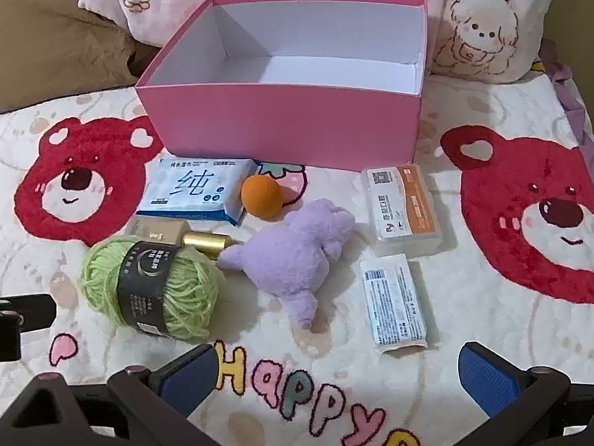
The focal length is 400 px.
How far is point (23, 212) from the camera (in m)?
0.400
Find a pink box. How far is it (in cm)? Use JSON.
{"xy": [359, 49], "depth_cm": 48.1}
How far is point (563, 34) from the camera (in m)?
0.527
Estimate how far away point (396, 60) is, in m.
0.487
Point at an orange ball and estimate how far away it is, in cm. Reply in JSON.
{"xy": [260, 189], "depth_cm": 36.5}
